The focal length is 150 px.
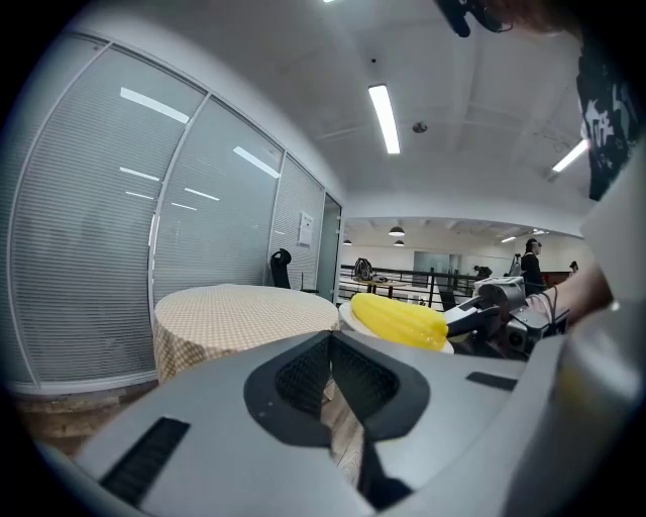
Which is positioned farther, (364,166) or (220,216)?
(364,166)

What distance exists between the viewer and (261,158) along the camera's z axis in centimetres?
140.9

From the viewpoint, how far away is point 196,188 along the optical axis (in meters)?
0.90

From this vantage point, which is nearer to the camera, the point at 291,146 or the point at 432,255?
the point at 291,146

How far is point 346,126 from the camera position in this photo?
2.16 m

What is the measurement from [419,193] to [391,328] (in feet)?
11.76

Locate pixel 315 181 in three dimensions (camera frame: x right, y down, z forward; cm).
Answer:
(-15.8, -128.6, 237.8)

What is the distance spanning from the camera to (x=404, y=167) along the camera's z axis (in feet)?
9.57

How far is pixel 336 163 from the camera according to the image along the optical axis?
9.676 feet

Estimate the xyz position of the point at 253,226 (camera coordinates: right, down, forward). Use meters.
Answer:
(-0.720, -0.321, 1.448)

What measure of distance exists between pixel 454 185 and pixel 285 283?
3.70 metres

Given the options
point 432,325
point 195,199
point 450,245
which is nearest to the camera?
point 432,325

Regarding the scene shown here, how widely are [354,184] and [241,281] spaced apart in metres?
3.31

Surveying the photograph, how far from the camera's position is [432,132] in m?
1.81

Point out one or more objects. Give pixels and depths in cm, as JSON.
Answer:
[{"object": "table", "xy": [243, 308], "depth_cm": 69.1}, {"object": "corn", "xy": [398, 320], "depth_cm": 15.3}]

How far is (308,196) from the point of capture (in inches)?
88.37

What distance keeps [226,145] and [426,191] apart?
11.425ft

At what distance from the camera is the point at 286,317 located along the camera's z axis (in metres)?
0.66
